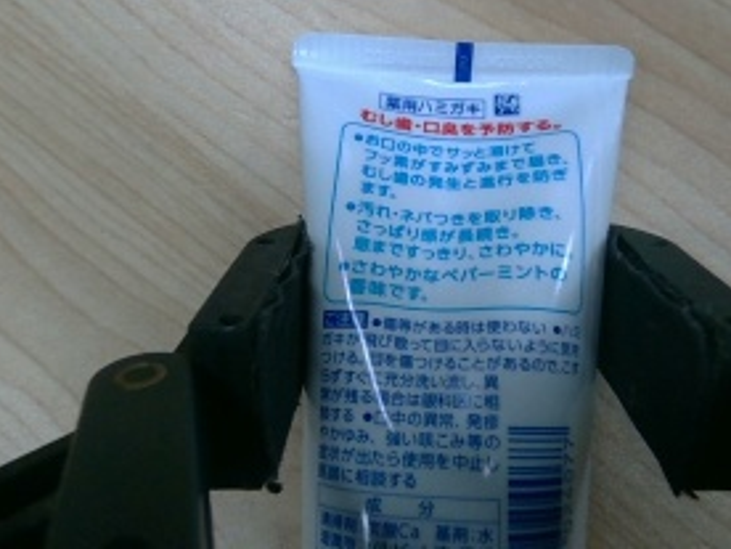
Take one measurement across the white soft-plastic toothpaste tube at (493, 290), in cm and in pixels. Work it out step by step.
Actual size: about 4.3 cm
Endpoints: (311, 290), (599, 290)
Apparent size = 599 - 311 = 288 px
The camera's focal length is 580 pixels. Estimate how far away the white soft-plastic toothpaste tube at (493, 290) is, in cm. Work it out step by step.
Depth = focal length * actual size / apparent size = 580 * 4.3 / 288 = 8.7 cm
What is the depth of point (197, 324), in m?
0.068
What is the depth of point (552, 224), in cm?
8.5
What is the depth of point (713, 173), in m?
0.110
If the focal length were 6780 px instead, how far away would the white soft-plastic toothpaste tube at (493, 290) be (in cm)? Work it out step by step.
Depth = focal length * actual size / apparent size = 6780 * 4.3 / 288 = 101.2 cm
